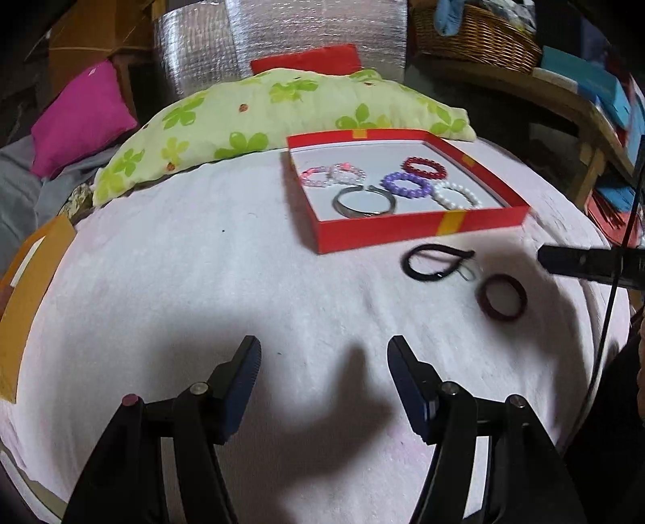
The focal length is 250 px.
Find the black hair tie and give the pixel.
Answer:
[437, 262]

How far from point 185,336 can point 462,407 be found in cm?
17.6

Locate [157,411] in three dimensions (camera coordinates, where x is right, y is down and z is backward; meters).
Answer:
(-0.058, 0.048, -0.063)

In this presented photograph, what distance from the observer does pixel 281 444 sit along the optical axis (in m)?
0.115

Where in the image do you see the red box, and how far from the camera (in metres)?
[419, 230], 0.204 metres

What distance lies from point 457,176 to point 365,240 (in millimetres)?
225

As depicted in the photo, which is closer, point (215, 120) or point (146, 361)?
point (146, 361)

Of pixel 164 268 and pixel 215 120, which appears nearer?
pixel 164 268

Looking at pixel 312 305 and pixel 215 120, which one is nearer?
pixel 312 305

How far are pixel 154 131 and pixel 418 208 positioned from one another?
0.507 m

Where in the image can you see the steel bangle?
(365, 200)

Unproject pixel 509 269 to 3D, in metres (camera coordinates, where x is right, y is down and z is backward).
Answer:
(0.176, -0.007, -0.184)

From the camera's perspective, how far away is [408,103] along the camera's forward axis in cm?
40.1

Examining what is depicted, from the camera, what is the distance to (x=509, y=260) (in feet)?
0.628

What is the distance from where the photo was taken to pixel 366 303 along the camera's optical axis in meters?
0.173

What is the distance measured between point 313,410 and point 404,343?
0.219 feet

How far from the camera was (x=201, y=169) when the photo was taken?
37.4cm

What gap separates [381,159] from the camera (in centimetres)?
32.8

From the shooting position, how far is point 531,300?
0.525 feet

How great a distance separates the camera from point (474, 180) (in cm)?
29.8
